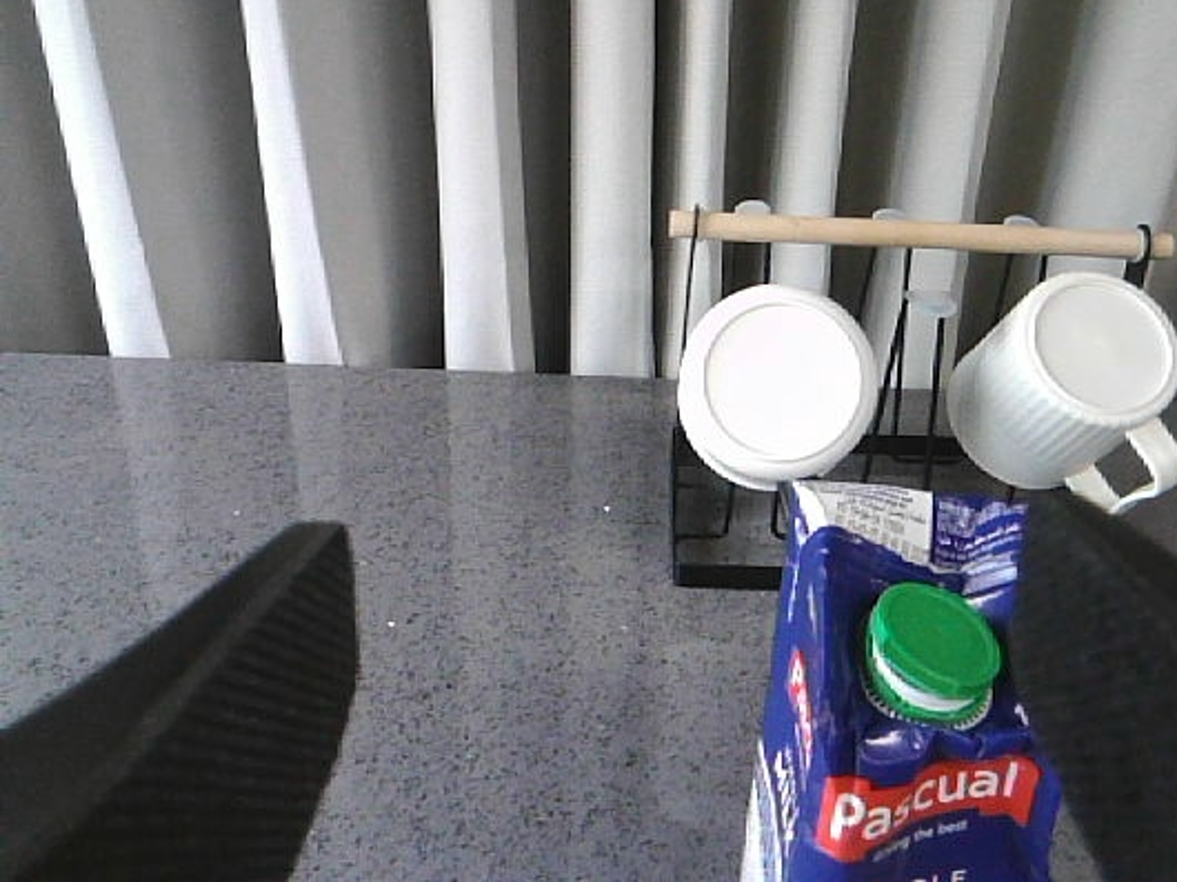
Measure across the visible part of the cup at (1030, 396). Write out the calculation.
True span ≈ 10.9 cm
Opposite edges: (949, 401), (1175, 388)
Apparent span = √((1175 − 949)² + (401 − 388)²) = 226 px
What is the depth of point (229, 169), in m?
0.697
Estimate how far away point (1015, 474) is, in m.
0.535
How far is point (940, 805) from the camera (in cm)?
25.1
